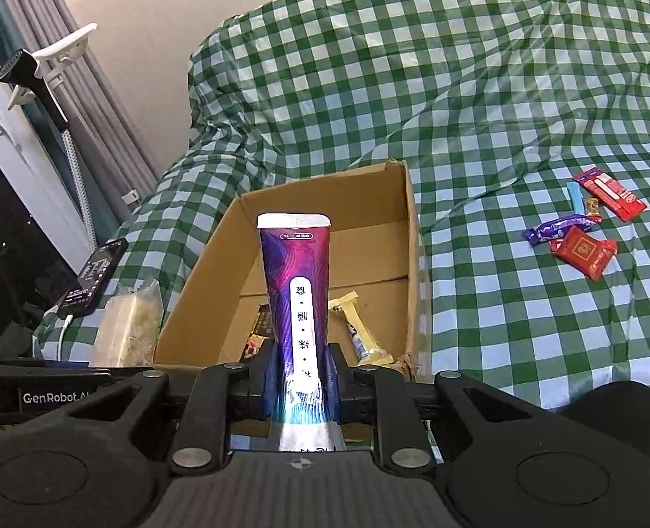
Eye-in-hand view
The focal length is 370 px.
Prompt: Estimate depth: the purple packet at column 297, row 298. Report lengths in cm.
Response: 11.2

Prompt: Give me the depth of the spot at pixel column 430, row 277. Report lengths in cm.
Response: 49.2

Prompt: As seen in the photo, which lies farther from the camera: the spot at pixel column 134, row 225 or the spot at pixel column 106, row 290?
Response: spot at pixel column 134, row 225

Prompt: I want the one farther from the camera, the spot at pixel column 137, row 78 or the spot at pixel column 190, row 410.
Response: spot at pixel column 137, row 78

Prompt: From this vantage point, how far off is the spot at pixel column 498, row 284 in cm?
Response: 43.8

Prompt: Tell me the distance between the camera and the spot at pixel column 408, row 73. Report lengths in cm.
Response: 66.4

